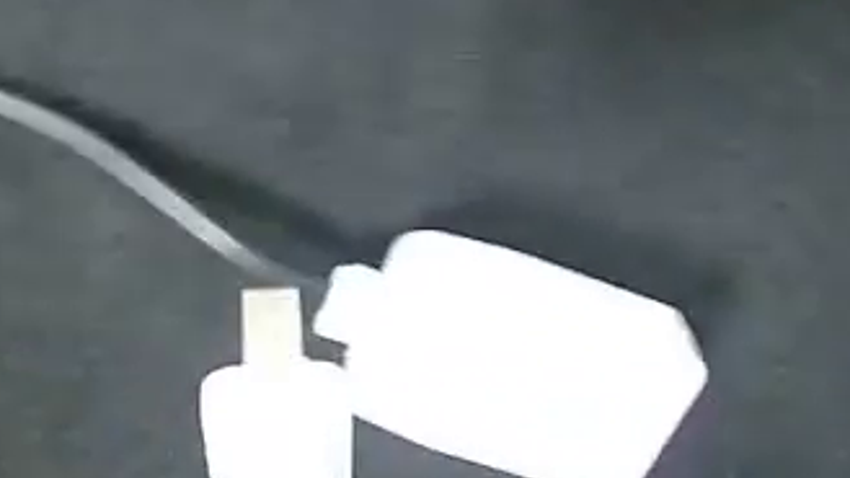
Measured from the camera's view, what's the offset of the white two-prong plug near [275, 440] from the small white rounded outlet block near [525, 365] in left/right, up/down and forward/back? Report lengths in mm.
left 34 mm, down 8 mm, back 61 mm

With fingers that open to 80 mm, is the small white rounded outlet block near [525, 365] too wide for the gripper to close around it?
no

